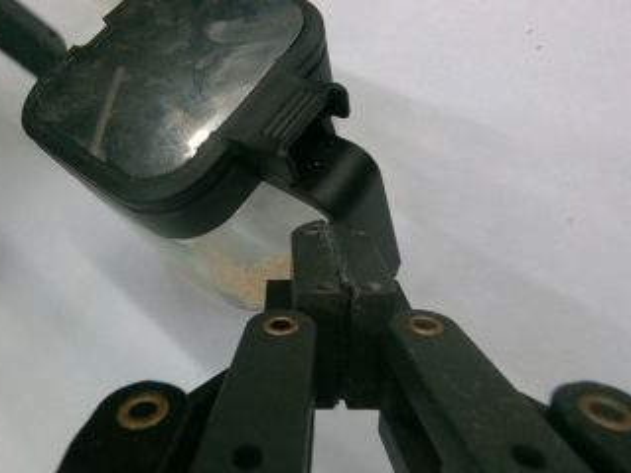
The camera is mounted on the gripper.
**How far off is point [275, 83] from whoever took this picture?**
It's 10.1 cm away.

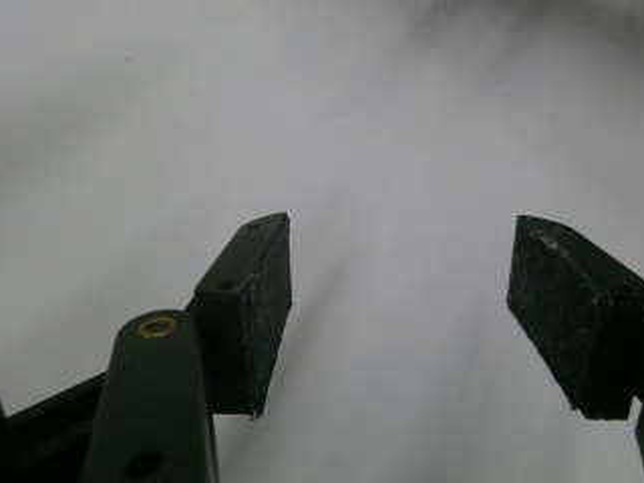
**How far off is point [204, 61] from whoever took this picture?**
It's 19.0 cm away.

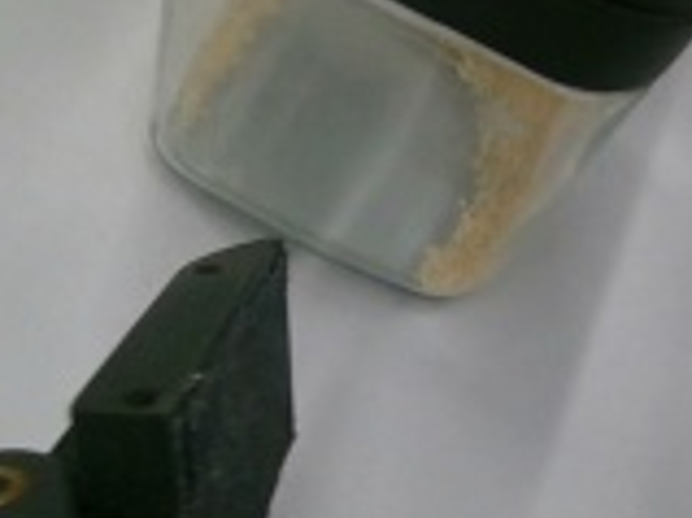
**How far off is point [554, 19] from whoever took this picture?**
It's 11.3 cm away.

